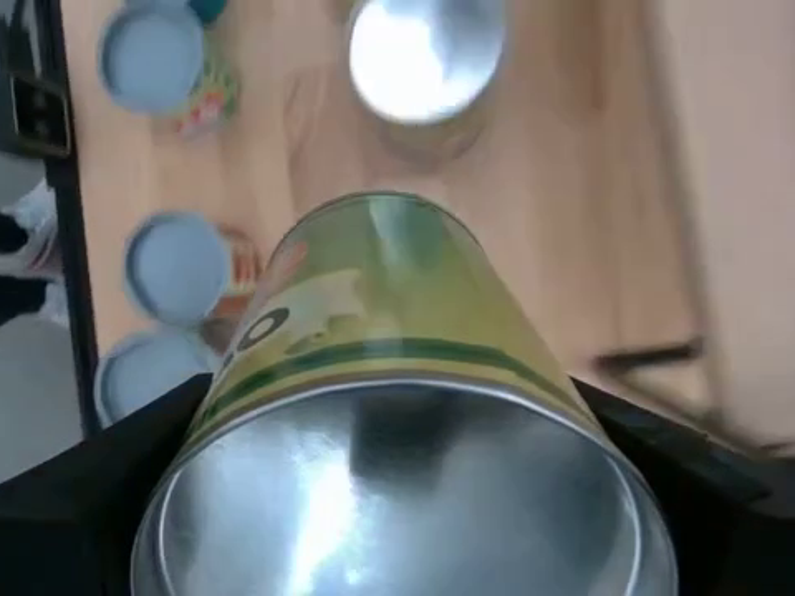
Operator: in gripper frame, up/down to the small grey-topped metal can at column 426, row 43? Report lengths in cm.
Robot: up by 7.9 cm
Operator: In the approach direction, what's the distance between the fingertips and the small grey-topped metal can at column 426, row 43? Report lengths in cm.
Robot: 15.9 cm
Operator: Operator question: how far should I jog the arm left/right and up/down to center on the greenish-yellow label at column 423, row 328? Report lengths in cm.
Robot: right by 0.2 cm, then up by 2.6 cm
